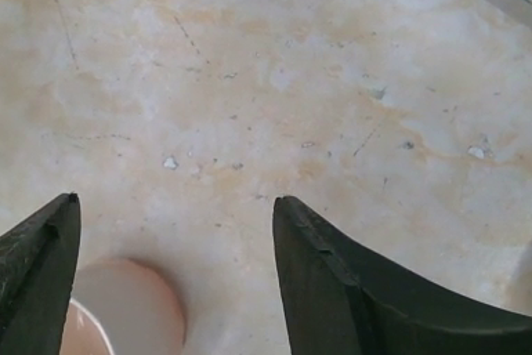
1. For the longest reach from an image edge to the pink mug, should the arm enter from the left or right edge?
Right
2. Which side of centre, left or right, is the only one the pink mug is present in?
Left
